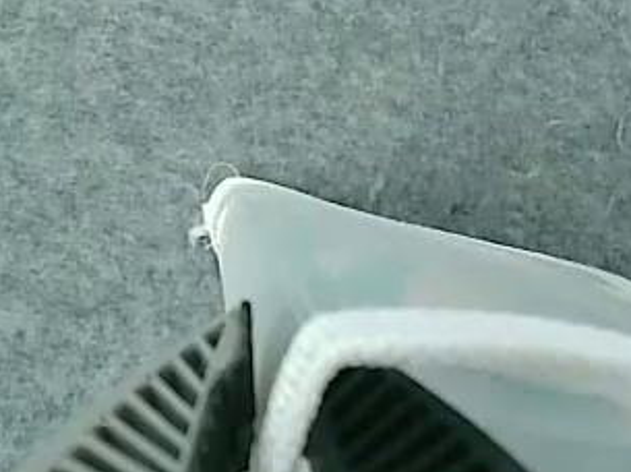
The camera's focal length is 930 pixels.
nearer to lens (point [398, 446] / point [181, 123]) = point [398, 446]
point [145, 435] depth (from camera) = 108 millimetres
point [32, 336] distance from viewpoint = 305 millimetres
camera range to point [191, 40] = 348 millimetres
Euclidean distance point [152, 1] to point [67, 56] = 38 millimetres
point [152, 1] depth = 351 millimetres
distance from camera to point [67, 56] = 339 millimetres
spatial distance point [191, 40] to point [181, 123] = 34 millimetres
